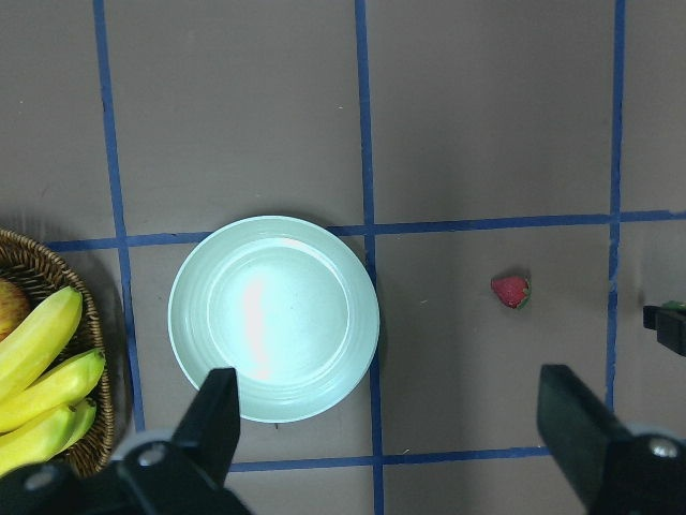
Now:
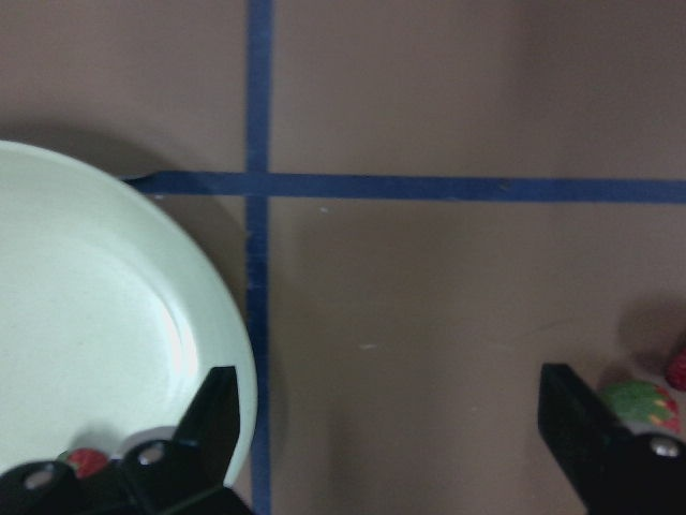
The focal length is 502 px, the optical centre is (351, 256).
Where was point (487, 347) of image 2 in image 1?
[476, 298]
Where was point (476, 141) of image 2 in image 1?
[461, 206]
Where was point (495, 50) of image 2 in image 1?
[465, 171]
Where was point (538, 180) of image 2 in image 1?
[488, 221]
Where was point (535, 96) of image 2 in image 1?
[483, 187]
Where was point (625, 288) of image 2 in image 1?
[533, 265]
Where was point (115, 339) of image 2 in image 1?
[308, 304]
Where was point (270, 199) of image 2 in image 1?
[377, 236]
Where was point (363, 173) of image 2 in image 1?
[416, 223]
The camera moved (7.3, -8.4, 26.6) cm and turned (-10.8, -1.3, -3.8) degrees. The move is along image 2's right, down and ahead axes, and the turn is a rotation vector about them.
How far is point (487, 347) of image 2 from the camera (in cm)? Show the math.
In image 1: (476, 298)
Lens distortion: small
Corrected for the turn = (476, 298) rotated by (10.8, 1.3, 3.8) degrees = (488, 212)
Disparity in y = 212 - 347 = -135 px
Pixels from centre = 212 - 256 = -44 px
Depth = (focal length * move down - pixels from centre * move ahead) / disparity = (502 * (-8.4) - (-44) * 26.6) / (-135) = (-4216.8 - (-1170.4)) / (-135) = -3046.4 / (-135) = 22.6 cm
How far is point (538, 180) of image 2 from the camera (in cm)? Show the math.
In image 1: (488, 221)
Lens distortion: small
Corrected for the turn = (488, 221) rotated by (10.8, 1.3, 3.8) degrees = (510, 133)
Disparity in y = 133 - 180 = -47 px
Pixels from centre = 133 - 256 = -123 px
Depth = (focal length * move down - pixels from centre * move ahead) / disparity = (502 * (-8.4) - (-123) * 26.6) / (-47) = (-4216.8 - (-3271.8)) / (-47) = -945 / (-47) = 20.1 cm
